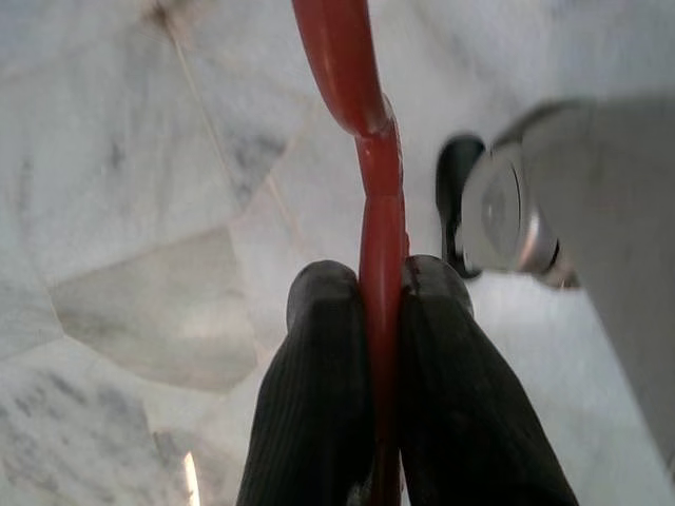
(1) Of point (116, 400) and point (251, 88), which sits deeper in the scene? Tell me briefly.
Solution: Point (116, 400) is deeper.
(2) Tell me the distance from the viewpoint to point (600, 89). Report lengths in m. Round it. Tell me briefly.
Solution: Close to 0.54 meters.
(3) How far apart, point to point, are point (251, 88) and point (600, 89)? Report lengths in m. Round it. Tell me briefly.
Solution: 0.46 meters or so.
